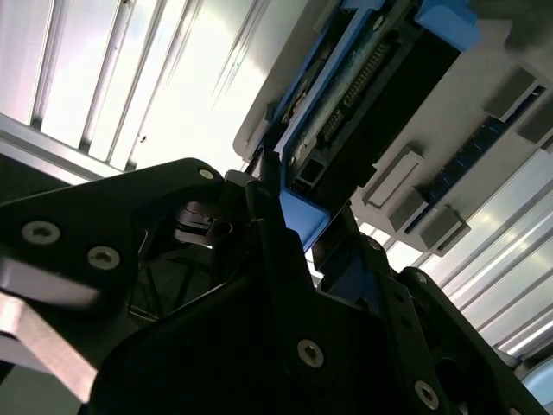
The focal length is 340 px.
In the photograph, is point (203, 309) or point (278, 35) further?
point (278, 35)

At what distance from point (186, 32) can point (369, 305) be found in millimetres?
225

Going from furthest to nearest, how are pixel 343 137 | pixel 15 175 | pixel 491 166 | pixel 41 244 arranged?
pixel 15 175
pixel 491 166
pixel 343 137
pixel 41 244

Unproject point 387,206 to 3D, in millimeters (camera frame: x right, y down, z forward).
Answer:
(95, 0, 289)

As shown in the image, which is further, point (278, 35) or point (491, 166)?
point (491, 166)

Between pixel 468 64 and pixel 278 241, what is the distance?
0.227 m

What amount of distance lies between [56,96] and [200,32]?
0.411 ft

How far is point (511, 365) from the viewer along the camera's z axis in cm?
40.5

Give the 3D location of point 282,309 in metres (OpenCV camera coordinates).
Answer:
(0.001, 0.021, 0.069)

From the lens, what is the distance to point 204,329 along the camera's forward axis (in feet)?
0.221

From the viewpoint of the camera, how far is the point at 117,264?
0.065 metres

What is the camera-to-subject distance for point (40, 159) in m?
0.289

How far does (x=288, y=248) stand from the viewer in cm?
8.7

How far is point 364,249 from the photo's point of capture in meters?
0.115

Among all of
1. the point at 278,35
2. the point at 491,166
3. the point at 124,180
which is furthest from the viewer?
the point at 491,166

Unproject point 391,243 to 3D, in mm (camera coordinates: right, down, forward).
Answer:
(111, 36, 325)

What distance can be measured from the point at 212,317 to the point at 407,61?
0.291 feet

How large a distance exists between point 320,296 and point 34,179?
312mm

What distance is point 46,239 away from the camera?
0.205ft

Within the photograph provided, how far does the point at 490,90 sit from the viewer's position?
0.245 metres

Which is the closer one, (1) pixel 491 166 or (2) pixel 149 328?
(2) pixel 149 328

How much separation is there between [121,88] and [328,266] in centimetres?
22.1

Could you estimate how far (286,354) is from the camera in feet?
0.198
